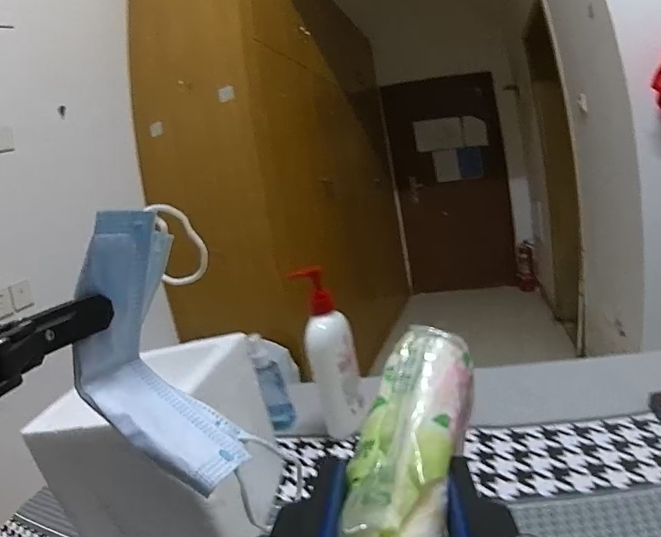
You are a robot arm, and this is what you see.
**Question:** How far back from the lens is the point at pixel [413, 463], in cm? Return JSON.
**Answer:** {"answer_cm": 9}

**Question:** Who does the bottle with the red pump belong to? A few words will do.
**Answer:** Can't tell from the photo

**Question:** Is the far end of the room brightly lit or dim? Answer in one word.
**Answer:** Dim

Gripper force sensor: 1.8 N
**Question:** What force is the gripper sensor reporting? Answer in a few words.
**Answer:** 1.8 N

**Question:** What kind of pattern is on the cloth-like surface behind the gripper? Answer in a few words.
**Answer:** Black and white houndstooth

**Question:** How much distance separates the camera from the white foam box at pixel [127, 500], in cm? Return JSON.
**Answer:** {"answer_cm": 27}

